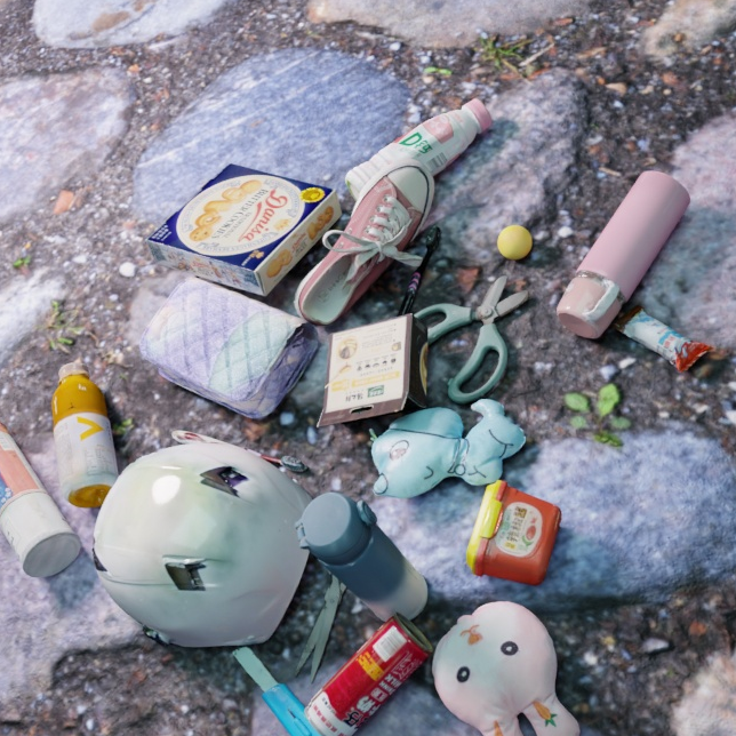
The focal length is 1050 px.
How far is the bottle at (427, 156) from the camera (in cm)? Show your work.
Edges: (352, 197), (488, 112)
Real span parallel to the image plane ≈ 20.3 cm
Span in pixels = √((488 - 352)² + (197 - 112)²) = 160 px
Distance from the camera = focal length · real span / span in pixels = 1050 · 20.3 / 160 = 133.2 cm
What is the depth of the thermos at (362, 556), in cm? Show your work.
Edges: (308, 503), (422, 611)
Real span parallel to the image plane ≈ 15.1 cm
Span in pixels = √((422 - 308)² + (611 - 503)²) = 157 px
Distance from the camera = focal length · real span / span in pixels = 1050 · 15.1 / 157 = 101.0 cm
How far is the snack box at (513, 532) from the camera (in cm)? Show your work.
Edges: (505, 481), (477, 575)
Real span parallel to the image plane ≈ 9.9 cm
Span in pixels = √((505 - 477)² + (575 - 481)²) = 98 px
Distance from the camera = focal length · real span / span in pixels = 1050 · 9.9 / 98 = 106.1 cm
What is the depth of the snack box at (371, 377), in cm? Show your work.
Edges: (411, 314), (318, 426)
Real span parallel to the image plane ≈ 16.5 cm
Span in pixels = √((411 - 318)² + (426 - 314)²) = 146 px
Distance from the camera = focal length · real span / span in pixels = 1050 · 16.5 / 146 = 118.7 cm
